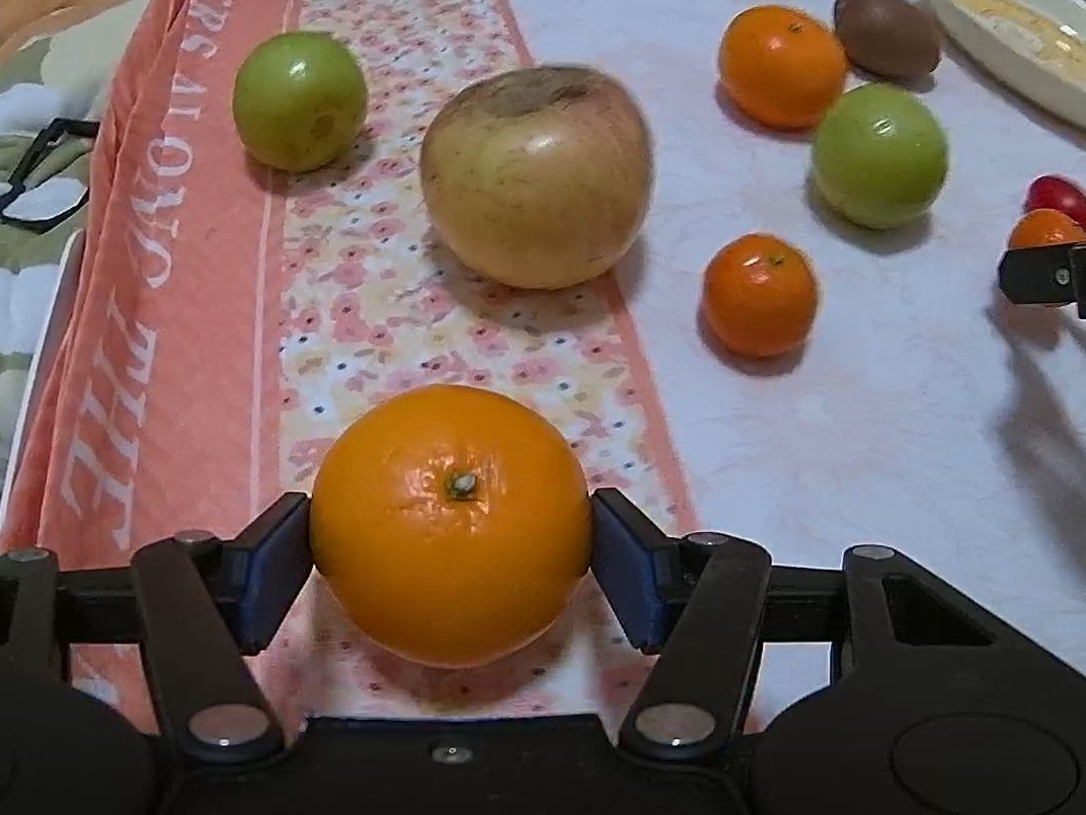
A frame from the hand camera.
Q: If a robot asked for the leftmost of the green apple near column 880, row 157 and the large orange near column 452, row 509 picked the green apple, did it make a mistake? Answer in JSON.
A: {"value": "yes"}
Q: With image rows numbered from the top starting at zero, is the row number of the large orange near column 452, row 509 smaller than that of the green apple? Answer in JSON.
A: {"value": "no"}
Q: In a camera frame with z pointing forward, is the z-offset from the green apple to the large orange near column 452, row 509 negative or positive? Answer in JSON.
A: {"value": "negative"}
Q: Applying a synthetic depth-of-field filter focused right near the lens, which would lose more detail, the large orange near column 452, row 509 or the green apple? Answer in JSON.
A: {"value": "the green apple"}
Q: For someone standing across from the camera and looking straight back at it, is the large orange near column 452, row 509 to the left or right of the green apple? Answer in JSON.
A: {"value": "right"}
